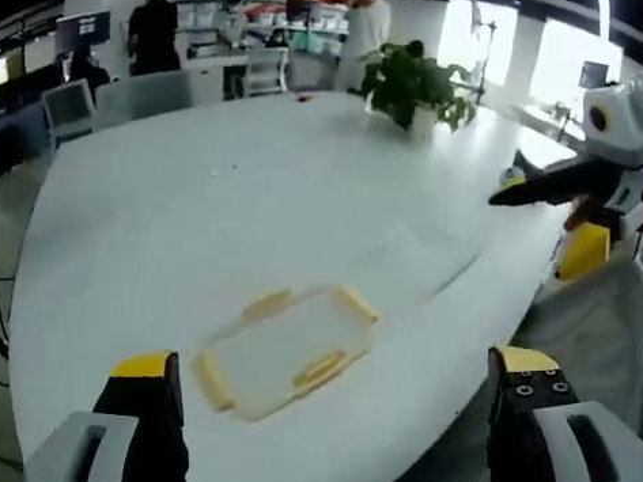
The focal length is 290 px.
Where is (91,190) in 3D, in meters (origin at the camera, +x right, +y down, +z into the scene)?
(-0.513, -0.099, 0.485)

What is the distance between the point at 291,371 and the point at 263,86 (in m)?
2.99

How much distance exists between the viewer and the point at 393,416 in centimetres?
24.0

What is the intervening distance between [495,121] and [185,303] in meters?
1.70

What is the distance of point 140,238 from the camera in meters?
0.40

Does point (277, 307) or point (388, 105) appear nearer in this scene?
point (277, 307)

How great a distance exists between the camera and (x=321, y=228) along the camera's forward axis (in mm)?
453

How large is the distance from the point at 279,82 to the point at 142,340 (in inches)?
119.39

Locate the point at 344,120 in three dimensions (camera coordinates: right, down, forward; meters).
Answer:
(0.076, -0.410, 0.921)

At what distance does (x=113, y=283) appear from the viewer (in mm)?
323

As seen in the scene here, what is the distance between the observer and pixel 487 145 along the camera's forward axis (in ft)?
3.02

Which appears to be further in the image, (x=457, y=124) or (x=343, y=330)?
(x=457, y=124)

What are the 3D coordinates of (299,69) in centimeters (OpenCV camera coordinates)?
(-23.1, -166.2, 246.8)

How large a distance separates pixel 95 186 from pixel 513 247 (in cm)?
87.8

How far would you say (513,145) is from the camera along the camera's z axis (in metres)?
1.00

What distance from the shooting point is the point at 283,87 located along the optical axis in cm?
276.3

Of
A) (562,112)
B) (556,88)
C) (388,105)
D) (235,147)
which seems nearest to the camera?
(235,147)

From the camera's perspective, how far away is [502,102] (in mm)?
4137

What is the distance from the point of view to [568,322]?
10.25 inches

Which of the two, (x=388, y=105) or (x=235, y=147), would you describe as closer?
(x=235, y=147)

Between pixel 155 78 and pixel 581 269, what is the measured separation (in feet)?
4.37

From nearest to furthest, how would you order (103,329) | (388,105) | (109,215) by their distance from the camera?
1. (103,329)
2. (109,215)
3. (388,105)

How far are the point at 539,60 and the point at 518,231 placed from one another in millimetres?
5424
